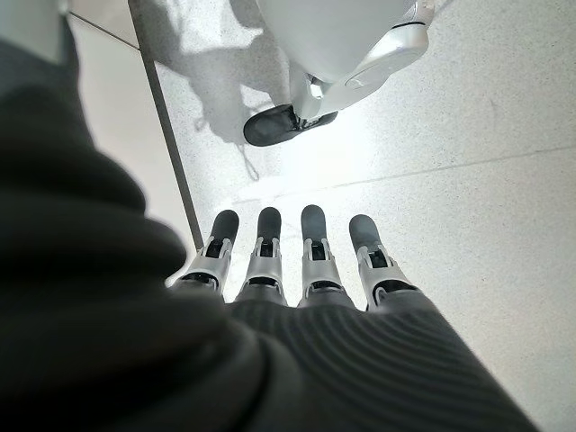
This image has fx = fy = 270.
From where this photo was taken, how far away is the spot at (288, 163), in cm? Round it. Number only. 53
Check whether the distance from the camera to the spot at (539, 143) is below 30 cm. no
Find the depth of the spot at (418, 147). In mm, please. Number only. 528
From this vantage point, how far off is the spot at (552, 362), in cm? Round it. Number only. 63
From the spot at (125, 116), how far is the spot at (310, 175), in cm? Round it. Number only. 33
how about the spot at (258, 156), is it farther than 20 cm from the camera yes
